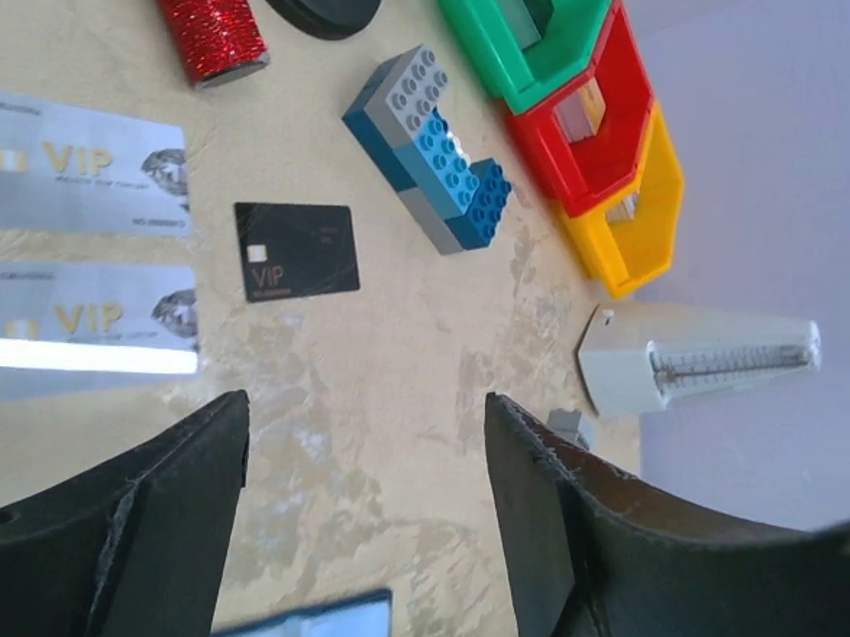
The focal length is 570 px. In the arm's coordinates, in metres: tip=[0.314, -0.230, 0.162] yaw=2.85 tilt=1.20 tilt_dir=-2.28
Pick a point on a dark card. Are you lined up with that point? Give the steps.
Dark card: pixel (294, 246)
Where the gripper would land, going straight down: (132, 407)
Gap right in the image ≈ 0.083 m
Gap up in the image ≈ 0.091 m
Image right, in the arm's axes = (cos(yaw), sin(yaw)) = (cos(2.85), sin(2.85)) = (-0.958, 0.287)
Image up, in the arm's axes = (-sin(yaw), cos(yaw)) = (-0.287, -0.958)
Move = gap right · image right + gap up · image up = 0.083 · (-0.958, 0.287) + 0.091 · (-0.287, -0.958) = (-0.106, -0.063) m
New position = tip + move = (0.314, -0.230) + (-0.106, -0.063) = (0.208, -0.293) m
Distance to move = √((-0.106)² + (-0.063)²) = 0.123 m
Lined up (within 0.02 m)? 0.123 ≥ 0.02, so no
